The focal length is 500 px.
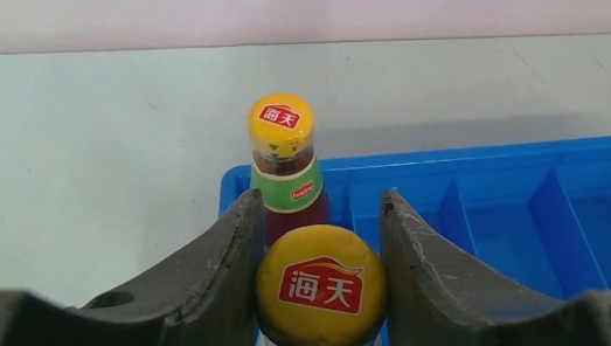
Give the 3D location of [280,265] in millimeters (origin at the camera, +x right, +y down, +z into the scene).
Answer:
(-6, 21, 119)

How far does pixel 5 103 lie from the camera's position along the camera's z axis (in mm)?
501

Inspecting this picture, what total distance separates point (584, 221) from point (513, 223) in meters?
0.064

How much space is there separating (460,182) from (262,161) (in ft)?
0.640

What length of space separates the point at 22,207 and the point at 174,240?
137mm

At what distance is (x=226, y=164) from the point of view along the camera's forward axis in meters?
0.463

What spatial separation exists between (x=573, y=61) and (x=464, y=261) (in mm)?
533

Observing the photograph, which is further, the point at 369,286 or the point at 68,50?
the point at 68,50

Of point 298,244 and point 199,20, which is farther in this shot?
point 199,20

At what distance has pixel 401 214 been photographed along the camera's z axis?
0.118 metres

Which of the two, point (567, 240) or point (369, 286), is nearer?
point (369, 286)

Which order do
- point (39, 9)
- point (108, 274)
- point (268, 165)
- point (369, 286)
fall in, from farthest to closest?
point (39, 9), point (108, 274), point (268, 165), point (369, 286)

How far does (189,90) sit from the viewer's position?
1.670 ft

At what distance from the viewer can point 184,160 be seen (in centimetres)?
46.5

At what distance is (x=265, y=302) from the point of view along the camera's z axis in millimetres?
117

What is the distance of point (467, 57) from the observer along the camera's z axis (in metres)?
0.534

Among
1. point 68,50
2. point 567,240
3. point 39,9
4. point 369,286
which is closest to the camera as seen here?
point 369,286

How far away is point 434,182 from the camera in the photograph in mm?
386

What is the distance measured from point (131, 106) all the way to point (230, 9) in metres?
0.141

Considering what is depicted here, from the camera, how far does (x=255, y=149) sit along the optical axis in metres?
0.253

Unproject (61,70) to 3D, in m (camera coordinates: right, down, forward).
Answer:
(-0.253, -0.106, 0.524)

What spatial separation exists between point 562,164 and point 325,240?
1.079 ft

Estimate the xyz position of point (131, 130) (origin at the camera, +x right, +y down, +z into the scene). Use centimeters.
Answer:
(-16.5, -4.1, 48.3)
